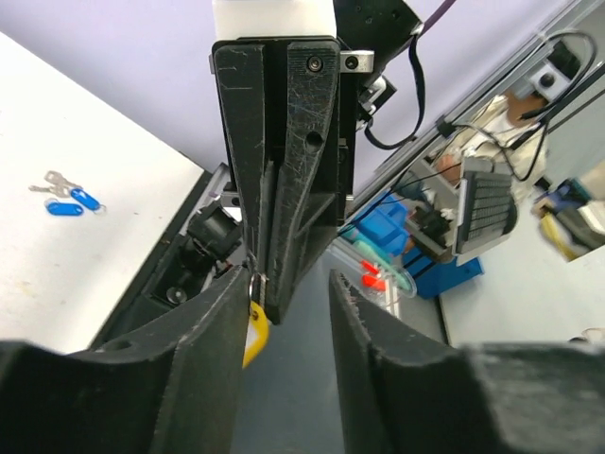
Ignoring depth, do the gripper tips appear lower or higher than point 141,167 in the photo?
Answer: Lower.
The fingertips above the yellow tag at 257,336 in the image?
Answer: Yes.
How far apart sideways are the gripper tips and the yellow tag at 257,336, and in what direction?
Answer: Left: 1.2 centimetres.
